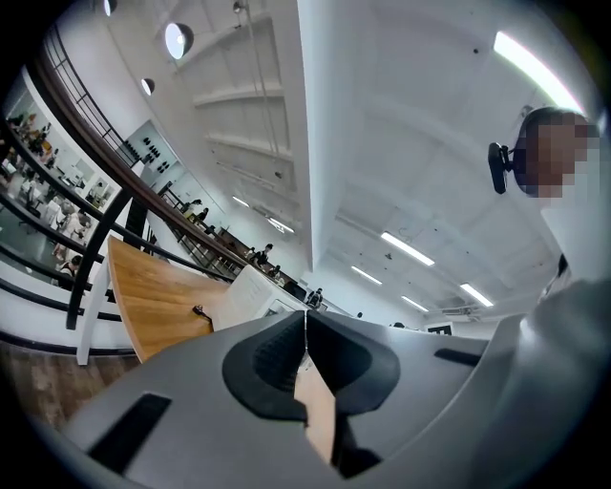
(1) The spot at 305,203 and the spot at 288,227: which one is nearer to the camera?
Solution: The spot at 305,203
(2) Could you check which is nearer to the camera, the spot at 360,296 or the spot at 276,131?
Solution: The spot at 276,131
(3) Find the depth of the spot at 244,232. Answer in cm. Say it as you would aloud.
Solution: Five hundred sixty-three centimetres
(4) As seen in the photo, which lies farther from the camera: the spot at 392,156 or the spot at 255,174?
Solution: The spot at 255,174
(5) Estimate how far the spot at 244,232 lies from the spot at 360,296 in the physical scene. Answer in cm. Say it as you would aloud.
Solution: Five hundred twenty-three centimetres
